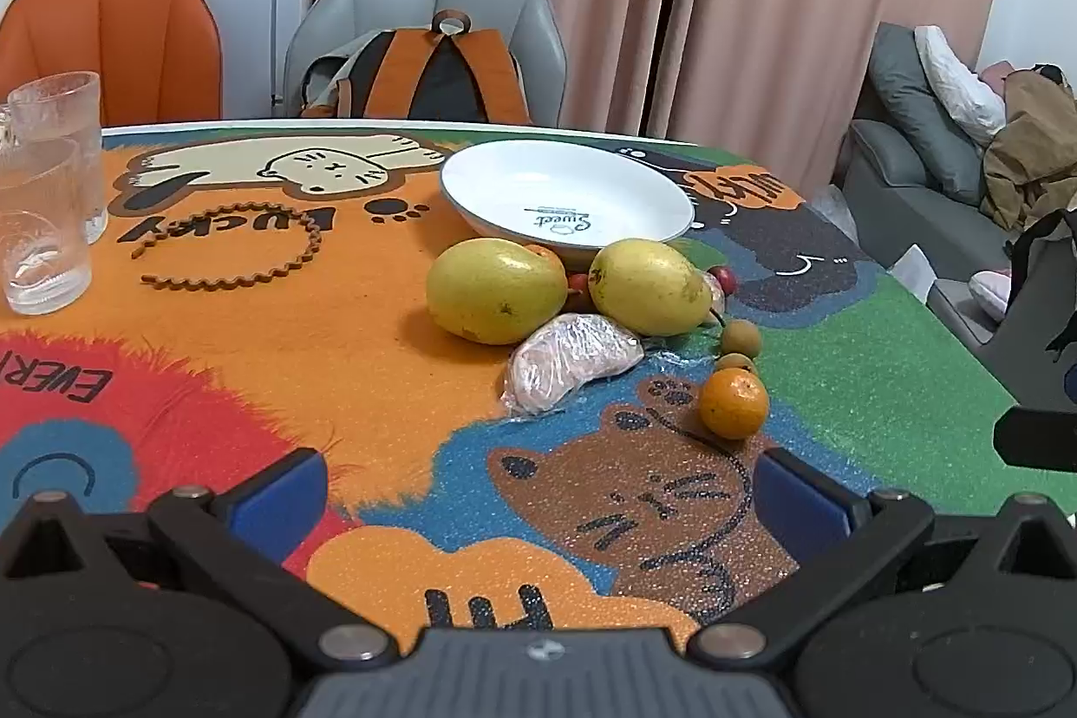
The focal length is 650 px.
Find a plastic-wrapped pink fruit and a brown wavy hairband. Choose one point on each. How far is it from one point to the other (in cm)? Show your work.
Plastic-wrapped pink fruit: at (572, 360), depth ~ 36.7 cm
Brown wavy hairband: at (238, 260), depth ~ 43.1 cm
Offset in the image plane ~ 24.5 cm
Depth offset = 43.1 - 36.7 = 6.4 cm
Distance = sqrt(offset in the image plane**2 + depth offset**2) = sqrt(24.5**2 + 6.4**2) = 25.3 cm
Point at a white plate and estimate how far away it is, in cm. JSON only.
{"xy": [568, 204], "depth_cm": 56.4}
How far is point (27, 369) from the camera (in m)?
0.30
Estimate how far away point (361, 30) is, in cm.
100.0
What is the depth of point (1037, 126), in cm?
167.0
